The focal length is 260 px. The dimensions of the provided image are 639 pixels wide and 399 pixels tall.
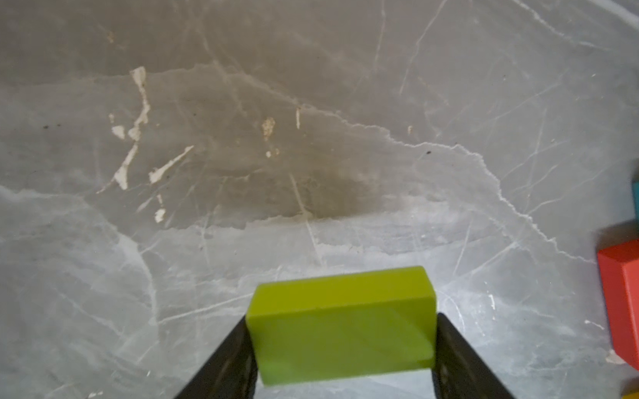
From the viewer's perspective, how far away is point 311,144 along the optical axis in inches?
5.37

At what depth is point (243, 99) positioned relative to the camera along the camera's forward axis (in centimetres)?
13.5

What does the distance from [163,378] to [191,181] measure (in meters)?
0.114

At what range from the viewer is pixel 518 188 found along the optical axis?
130 mm

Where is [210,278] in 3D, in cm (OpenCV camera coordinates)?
(-6.1, 4.2, 15.5)

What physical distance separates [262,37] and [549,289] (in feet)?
0.664

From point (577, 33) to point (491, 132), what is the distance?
61 mm

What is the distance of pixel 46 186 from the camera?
0.504 feet

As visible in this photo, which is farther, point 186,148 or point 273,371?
point 186,148

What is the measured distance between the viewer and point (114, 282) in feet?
0.527

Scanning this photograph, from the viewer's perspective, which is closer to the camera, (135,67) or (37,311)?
(135,67)

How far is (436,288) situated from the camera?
0.145 m

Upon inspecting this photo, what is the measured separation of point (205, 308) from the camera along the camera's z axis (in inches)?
6.25

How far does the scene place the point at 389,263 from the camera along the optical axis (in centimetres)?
14.5

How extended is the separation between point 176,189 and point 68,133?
62mm

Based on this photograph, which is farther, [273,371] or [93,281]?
[93,281]

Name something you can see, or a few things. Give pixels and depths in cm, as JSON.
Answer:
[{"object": "green block", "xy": [340, 323], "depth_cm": 8.4}]

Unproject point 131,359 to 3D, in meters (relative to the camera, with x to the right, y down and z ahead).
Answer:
(-0.110, 0.088, 0.169)
